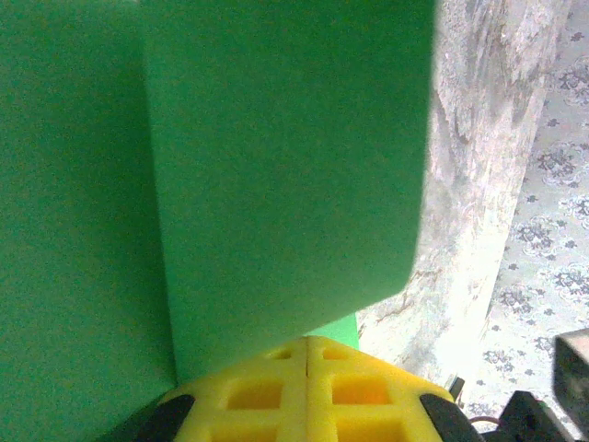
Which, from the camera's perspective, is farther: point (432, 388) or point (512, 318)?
point (512, 318)

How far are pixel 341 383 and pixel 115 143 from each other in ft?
0.190

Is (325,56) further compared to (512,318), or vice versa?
(512,318)

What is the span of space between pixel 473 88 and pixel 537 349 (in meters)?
0.594

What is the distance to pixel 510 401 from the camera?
0.195m

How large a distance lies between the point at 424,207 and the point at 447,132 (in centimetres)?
3.5

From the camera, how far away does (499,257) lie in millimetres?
479

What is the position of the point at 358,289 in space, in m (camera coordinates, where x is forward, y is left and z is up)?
(0.098, -0.016, -0.018)

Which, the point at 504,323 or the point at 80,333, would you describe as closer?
the point at 80,333

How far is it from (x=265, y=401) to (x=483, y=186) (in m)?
0.249

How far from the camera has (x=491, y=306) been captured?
0.631 meters

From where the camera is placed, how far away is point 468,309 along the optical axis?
1.218 ft

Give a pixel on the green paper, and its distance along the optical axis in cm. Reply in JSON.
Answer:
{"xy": [276, 167], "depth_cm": 6.6}

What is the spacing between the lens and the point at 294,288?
7.7cm

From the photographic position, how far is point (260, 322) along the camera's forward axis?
0.073m

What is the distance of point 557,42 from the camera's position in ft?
1.333

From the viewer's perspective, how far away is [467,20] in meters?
0.146

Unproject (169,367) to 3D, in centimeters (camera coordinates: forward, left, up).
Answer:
(6.4, 2.3, -2.6)
